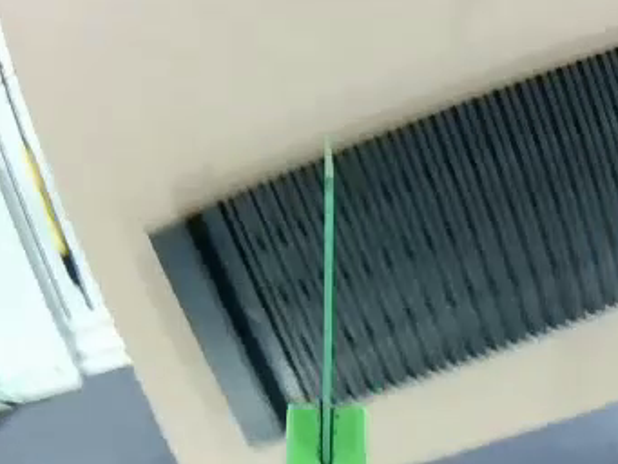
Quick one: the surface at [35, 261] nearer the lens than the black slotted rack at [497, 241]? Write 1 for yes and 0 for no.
0
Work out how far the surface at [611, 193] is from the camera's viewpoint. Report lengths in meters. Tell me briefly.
The surface at [611, 193] sits 0.428 meters from the camera.
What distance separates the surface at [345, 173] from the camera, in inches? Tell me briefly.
The range from the camera to the surface at [345, 173] is 17.4 inches.
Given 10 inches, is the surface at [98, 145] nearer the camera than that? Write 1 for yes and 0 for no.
0
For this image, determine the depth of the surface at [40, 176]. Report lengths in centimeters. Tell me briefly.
Along the camera's viewing axis, the surface at [40, 176] is 62.3 centimeters out.
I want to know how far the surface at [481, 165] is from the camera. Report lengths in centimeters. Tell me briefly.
From where the picture was taken, the surface at [481, 165] is about 43.3 centimeters away.
